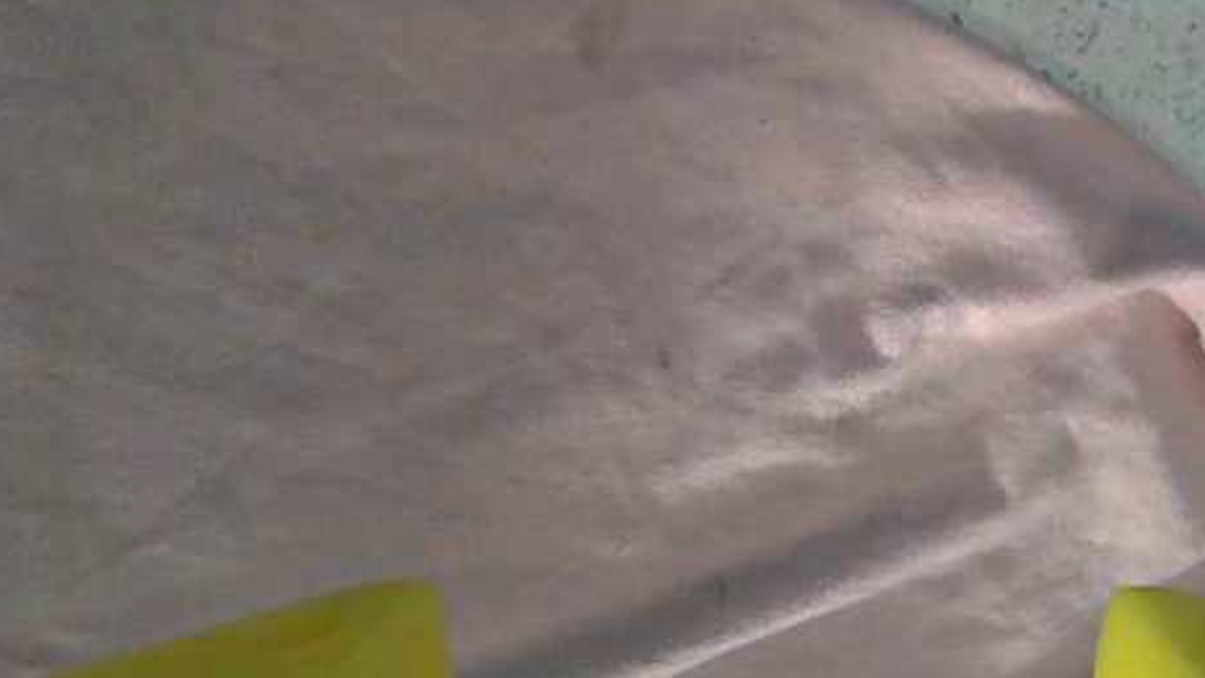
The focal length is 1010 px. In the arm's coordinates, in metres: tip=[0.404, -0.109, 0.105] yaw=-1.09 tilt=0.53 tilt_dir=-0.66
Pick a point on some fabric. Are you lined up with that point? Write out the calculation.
Fabric: pixel (434, 206)
Spot straight below the gripper: (520, 343)
Error right in the picture ~ -0.012 m
Error up in the picture ~ 0.025 m
Picture right, in the arm's axes = (cos(yaw), sin(yaw)) = (cos(-1.09), sin(-1.09)) = (0.462, -0.887)
Picture up, in the arm's axes = (-sin(yaw), cos(yaw)) = (0.887, 0.462)
Move = error right * picture right + error up * picture up = -0.012 * (0.462, -0.887) + 0.025 * (0.887, 0.462) = (0.017, 0.022) m
Target = tip + move = (0.404, -0.109) + (0.017, 0.022) = (0.421, -0.087) m
Distance to move = sqrt(0.017**2 + 0.022**2) = 0.028 m
Lined up (within 0.02 m)? 0.028 >= 0.02, so no
